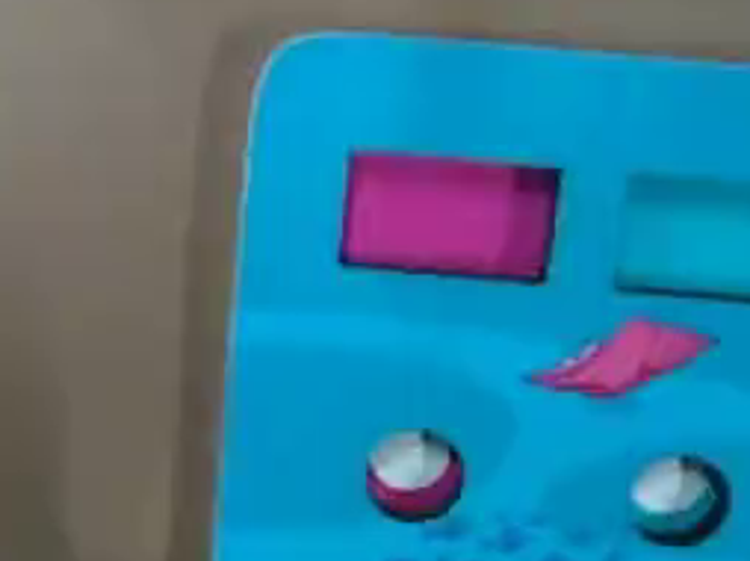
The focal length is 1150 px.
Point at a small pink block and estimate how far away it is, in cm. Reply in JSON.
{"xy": [420, 214], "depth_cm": 13.4}
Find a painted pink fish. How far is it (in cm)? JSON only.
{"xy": [618, 361], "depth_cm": 13.6}
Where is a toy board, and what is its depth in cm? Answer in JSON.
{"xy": [683, 494], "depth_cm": 14.2}
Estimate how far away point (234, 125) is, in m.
0.137
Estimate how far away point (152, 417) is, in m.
0.146
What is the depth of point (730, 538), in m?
0.141
